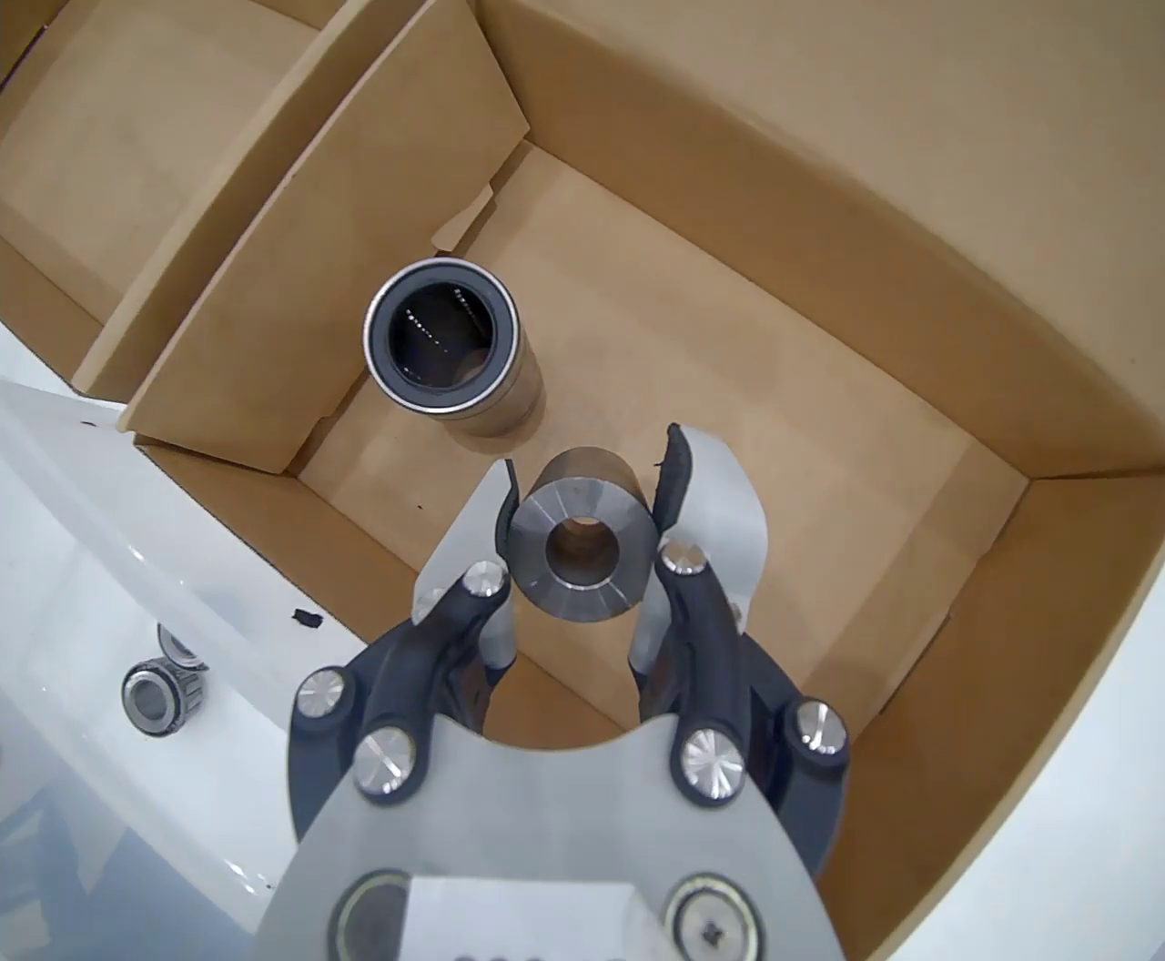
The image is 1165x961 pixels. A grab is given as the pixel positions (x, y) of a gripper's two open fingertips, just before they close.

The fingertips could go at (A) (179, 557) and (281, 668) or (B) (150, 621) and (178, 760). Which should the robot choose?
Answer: B

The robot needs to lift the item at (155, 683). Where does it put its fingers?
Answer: [[128, 629], [227, 735]]

